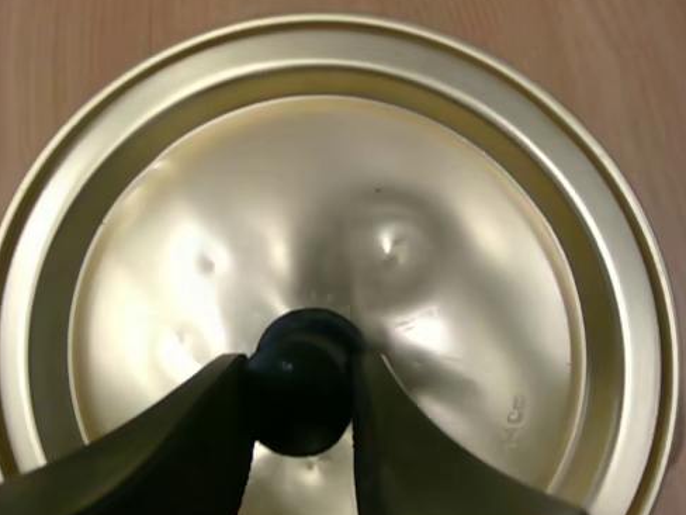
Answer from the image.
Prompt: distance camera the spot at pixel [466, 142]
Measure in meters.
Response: 0.153 m or so.

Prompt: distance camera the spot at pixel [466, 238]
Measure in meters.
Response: 0.152 m or so.

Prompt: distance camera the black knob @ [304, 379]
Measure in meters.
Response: 0.117 m or so.

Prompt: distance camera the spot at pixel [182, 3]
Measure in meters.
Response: 0.268 m or so.

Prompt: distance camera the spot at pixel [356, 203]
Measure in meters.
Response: 0.154 m or so.

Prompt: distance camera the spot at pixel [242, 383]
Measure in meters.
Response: 0.118 m or so.

